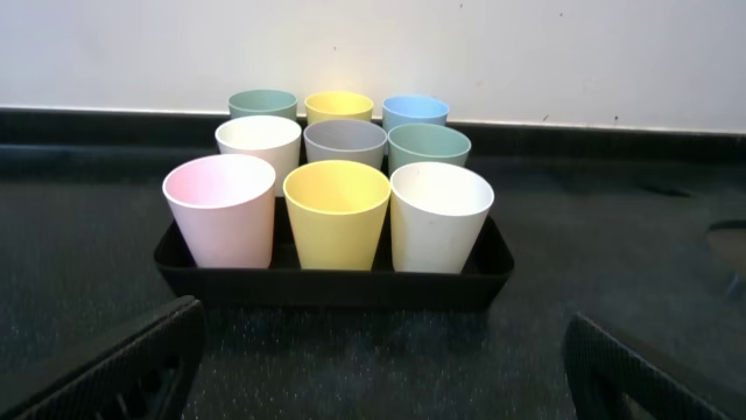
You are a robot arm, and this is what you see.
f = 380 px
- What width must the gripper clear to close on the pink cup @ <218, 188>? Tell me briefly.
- Roughly 6.7 cm.
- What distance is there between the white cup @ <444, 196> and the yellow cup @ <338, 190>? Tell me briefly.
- Around 8.4 cm, point to point.
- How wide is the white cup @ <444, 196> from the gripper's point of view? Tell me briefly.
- 6.4 cm
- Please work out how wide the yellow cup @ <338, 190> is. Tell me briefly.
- roughly 6.2 cm
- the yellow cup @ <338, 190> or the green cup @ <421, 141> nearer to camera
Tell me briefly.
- The yellow cup, by the look of it.
